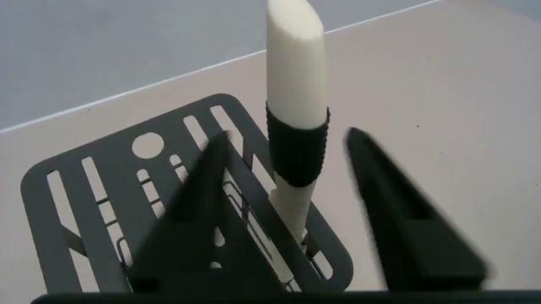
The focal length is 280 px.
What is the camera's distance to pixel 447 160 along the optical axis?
1.296 feet

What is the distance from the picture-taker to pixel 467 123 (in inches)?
17.53

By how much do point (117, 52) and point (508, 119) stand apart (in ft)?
2.123

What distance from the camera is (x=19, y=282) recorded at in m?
0.288

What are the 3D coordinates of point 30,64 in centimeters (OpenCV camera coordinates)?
(-32.3, -12.8, 37.4)

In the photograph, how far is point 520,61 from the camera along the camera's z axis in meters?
0.578

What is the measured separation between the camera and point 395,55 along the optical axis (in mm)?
575

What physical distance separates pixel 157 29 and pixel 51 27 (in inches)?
5.29

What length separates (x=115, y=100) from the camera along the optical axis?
46.6 centimetres

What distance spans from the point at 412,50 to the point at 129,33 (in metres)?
0.557

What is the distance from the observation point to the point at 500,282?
291mm

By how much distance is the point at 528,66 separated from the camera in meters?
0.567

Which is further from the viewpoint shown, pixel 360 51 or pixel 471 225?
pixel 360 51

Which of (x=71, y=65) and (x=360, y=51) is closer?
(x=71, y=65)

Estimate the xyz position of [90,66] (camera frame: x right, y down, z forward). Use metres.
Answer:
(-0.268, -0.140, 0.417)

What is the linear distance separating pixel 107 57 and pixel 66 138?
0.452 feet

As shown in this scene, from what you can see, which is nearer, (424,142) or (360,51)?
(424,142)
